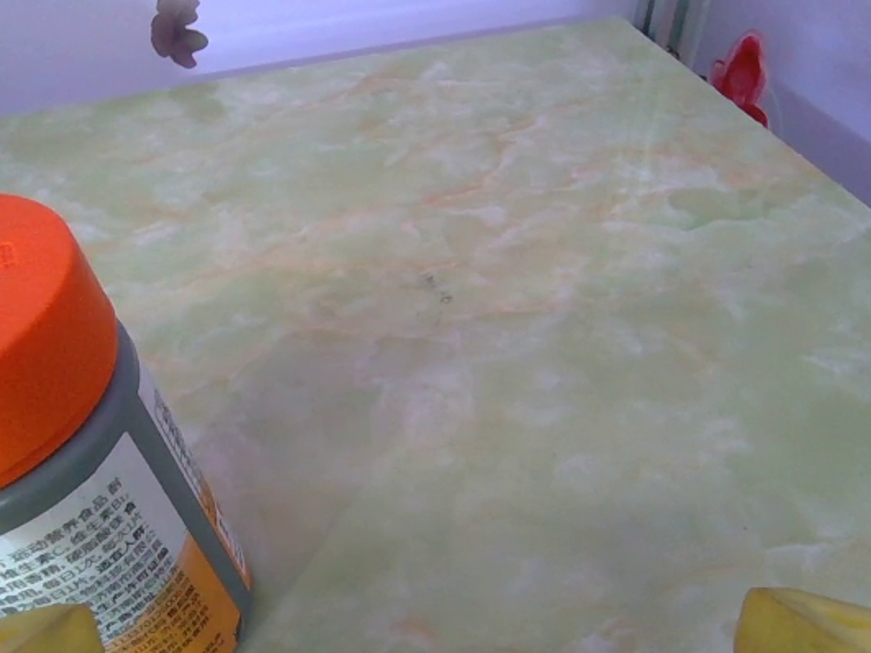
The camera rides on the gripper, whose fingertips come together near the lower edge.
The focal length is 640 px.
In the wrist camera view, aligning the jaws with the bottle takes a move of 5 cm left and 2 cm up.
The camera sees the bottle at a depth of 9 cm.
